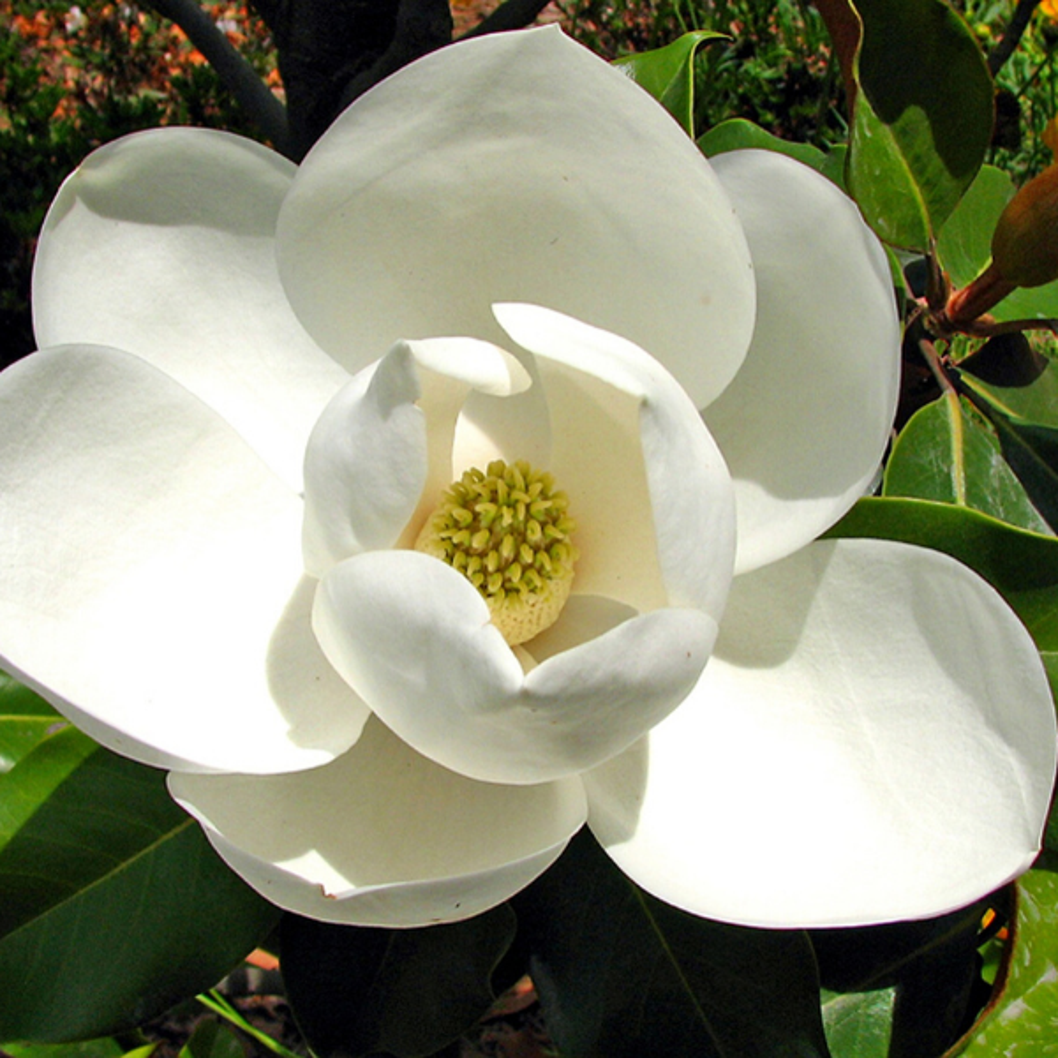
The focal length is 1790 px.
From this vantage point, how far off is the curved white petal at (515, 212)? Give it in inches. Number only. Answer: 13.4
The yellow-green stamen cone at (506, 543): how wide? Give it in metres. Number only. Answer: 0.025
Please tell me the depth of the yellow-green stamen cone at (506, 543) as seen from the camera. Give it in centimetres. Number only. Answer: 35.1
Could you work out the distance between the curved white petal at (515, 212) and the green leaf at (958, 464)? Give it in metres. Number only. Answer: 0.115
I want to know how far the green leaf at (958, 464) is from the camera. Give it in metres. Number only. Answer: 0.384
